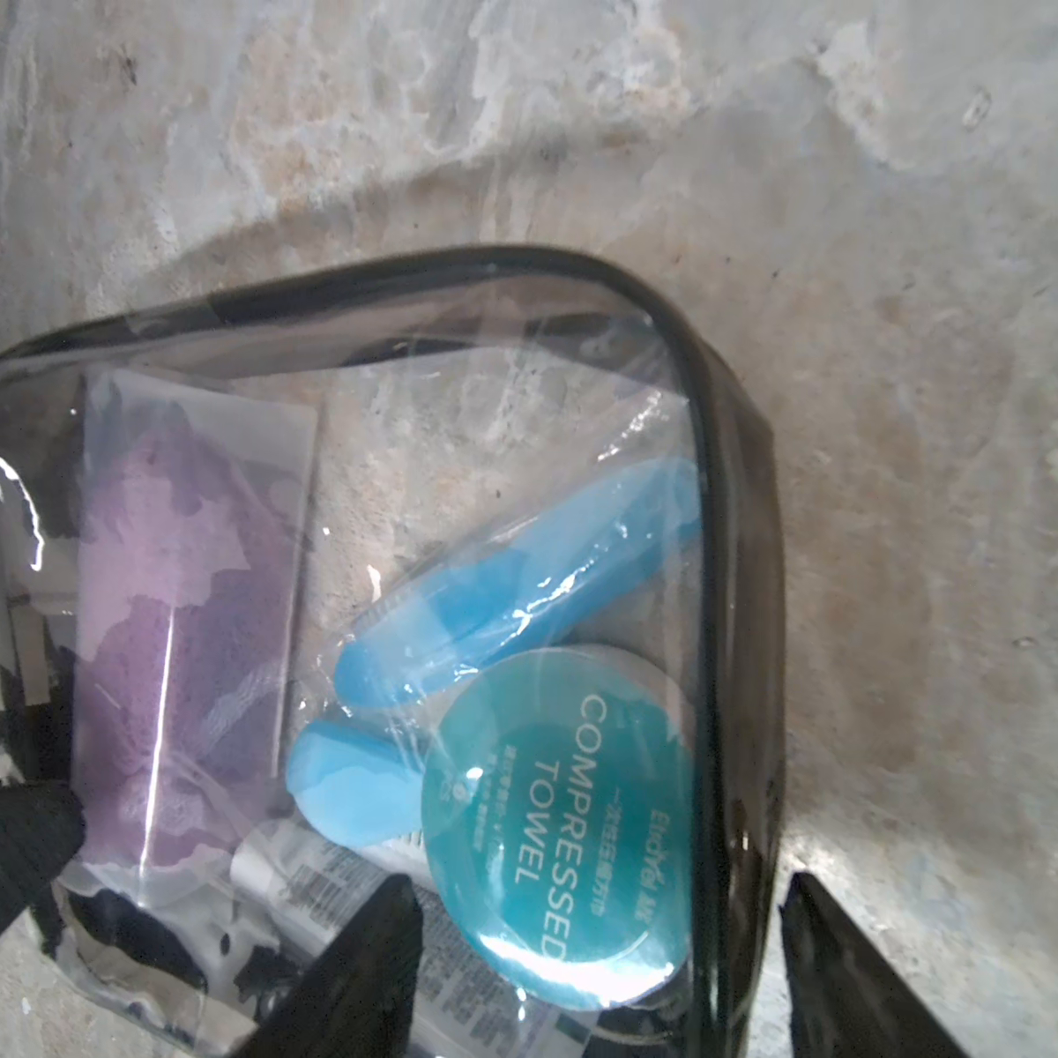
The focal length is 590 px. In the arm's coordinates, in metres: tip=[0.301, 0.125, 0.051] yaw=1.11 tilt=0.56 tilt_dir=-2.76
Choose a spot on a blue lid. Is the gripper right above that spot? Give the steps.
Blue lid: at (508, 839)
Going straight down, the gripper lands at: (579, 907)
Error right in the picture ≈ -0.006 m
Error up in the picture ≈ 0.014 m
Picture right, in the arm's axes = (cos(yaw), sin(yaw)) = (cos(1.11), sin(1.11)) = (0.445, 0.896)
Picture up, in the arm's axes = (-sin(yaw), cos(yaw)) = (-0.896, 0.445)
Move = error right · picture right + error up · picture up = -0.006 · (0.445, 0.896) + 0.014 · (-0.896, 0.445) = (-0.015, 0.001) m
Target = tip + move = (0.301, 0.125) + (-0.015, 0.001) = (0.286, 0.126) m
Distance to move = √((-0.015)² + 0.001²) = 0.015 m
Lined up (within 0.02 m)? 0.015 < 0.02, so yes
